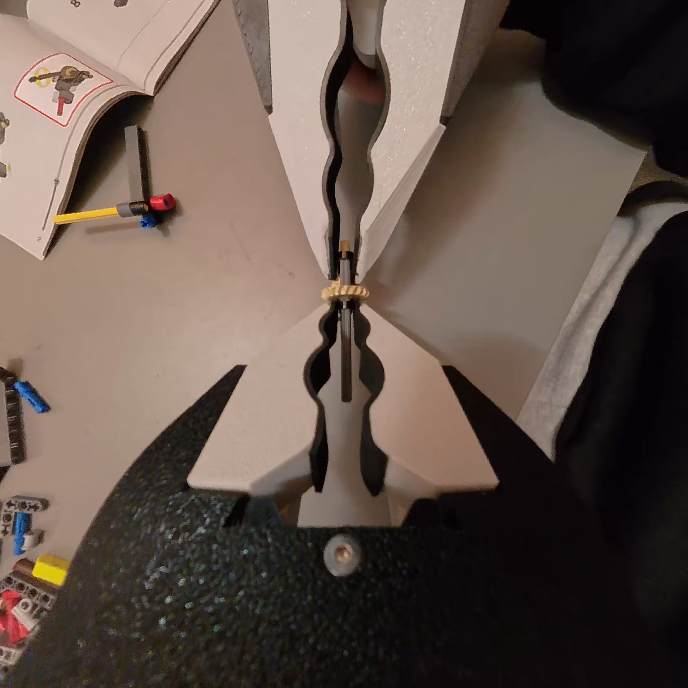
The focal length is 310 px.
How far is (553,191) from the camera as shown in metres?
0.190

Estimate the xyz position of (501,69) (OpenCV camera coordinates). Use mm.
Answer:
(99, -173, 195)

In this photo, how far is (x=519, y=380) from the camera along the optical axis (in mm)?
185

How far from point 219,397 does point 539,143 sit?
0.233 m

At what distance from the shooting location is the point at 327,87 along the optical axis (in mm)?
108

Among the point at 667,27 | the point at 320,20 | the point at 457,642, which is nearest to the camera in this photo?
the point at 457,642

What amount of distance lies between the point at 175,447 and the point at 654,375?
9.55 inches

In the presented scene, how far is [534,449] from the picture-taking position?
0.071 m

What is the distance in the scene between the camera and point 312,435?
74mm

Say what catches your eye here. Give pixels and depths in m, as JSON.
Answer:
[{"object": "tan bevel gear", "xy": [345, 292], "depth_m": 0.126}, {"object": "open instruction booklet", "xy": [73, 89], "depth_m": 0.182}, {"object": "black axle", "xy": [345, 354], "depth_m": 0.132}]

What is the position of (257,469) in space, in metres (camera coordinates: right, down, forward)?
(-0.019, 0.027, 0.067)

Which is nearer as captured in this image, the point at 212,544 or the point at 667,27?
the point at 212,544

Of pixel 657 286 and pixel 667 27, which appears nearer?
pixel 667 27

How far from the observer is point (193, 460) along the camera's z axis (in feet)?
0.226

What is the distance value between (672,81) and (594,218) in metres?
0.066

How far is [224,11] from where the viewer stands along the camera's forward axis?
0.204 metres

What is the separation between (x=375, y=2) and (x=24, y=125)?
0.754 feet

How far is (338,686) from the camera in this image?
39mm
